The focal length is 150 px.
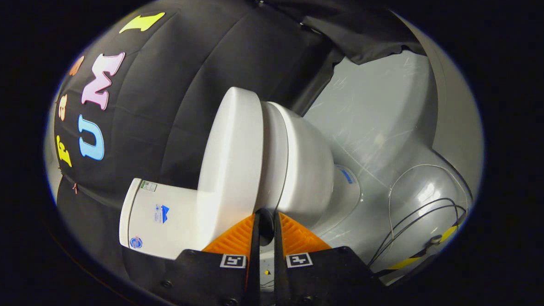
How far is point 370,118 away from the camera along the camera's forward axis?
492mm

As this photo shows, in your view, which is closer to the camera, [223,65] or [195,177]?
[223,65]

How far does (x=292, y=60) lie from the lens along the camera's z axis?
2.041 ft

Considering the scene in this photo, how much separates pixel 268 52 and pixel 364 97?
0.50 meters

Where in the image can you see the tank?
[161,218]

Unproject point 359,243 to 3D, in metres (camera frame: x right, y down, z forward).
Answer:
(0.273, 0.318, 0.324)

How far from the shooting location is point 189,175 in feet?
2.60

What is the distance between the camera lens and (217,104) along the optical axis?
0.64m

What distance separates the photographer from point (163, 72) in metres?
0.44

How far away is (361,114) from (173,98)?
0.82 metres

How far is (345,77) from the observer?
0.66 metres

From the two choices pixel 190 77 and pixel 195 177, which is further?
pixel 195 177

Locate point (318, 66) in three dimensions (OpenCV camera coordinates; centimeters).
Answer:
(26.4, -55.3, 68.4)

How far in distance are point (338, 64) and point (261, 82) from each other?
21.41 inches

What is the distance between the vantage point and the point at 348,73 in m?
0.65

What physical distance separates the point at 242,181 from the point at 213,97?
0.62 meters

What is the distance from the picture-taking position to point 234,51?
51.0cm

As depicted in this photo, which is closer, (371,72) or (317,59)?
(371,72)
